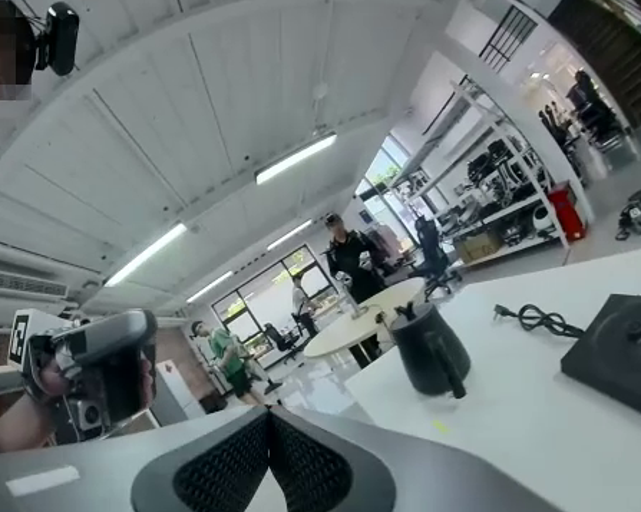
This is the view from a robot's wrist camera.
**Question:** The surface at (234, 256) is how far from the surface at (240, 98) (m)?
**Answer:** 3.018 meters

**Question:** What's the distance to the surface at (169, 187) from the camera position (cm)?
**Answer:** 197.2 centimeters

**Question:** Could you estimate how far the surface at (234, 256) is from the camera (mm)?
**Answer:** 4184 millimeters

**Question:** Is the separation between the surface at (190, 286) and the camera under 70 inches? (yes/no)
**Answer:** no

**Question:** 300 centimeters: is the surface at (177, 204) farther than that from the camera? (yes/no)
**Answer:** no

